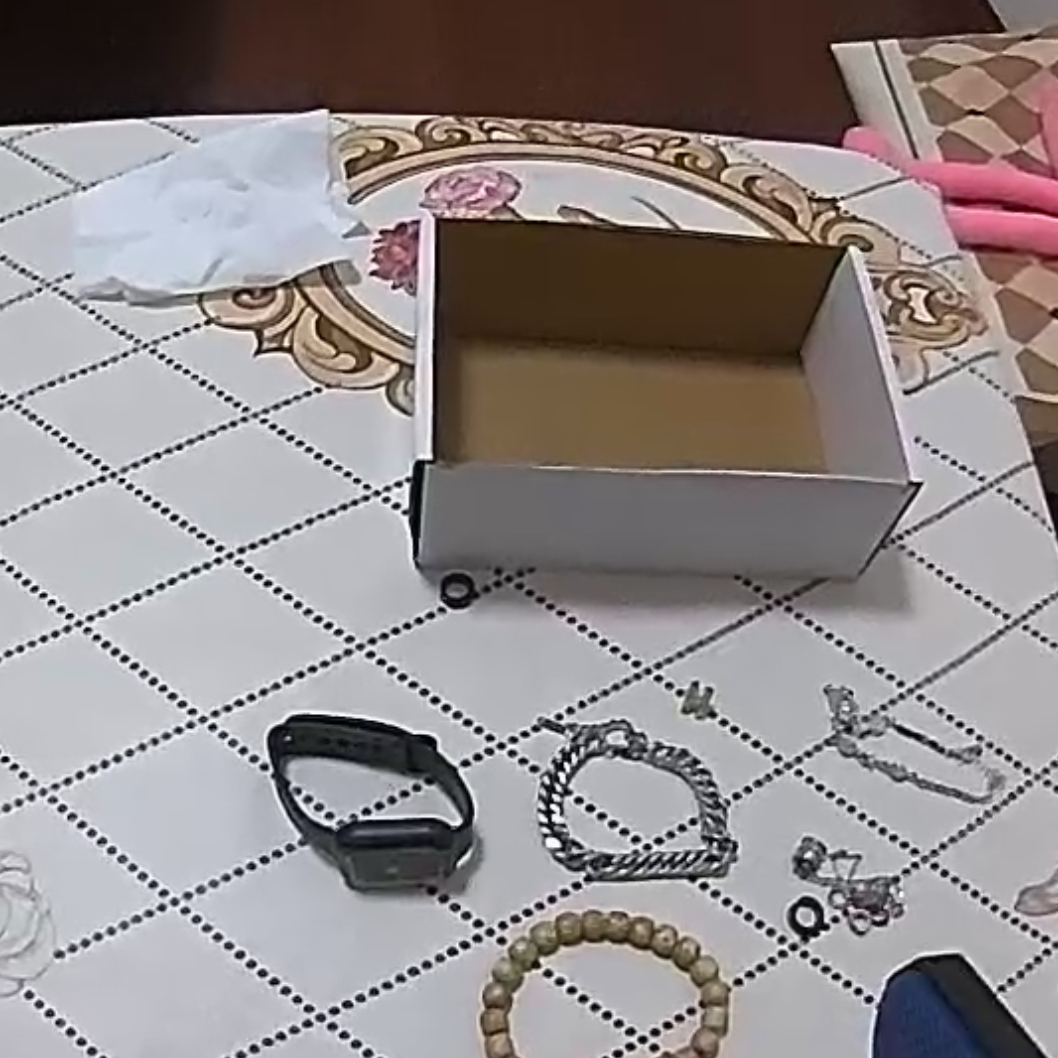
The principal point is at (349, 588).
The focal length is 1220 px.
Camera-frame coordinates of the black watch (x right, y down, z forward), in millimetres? 3, 69, 422
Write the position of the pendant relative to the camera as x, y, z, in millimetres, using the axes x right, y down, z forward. 172, 102, 404
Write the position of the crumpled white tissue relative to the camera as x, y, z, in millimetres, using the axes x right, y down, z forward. -73, -188, 551
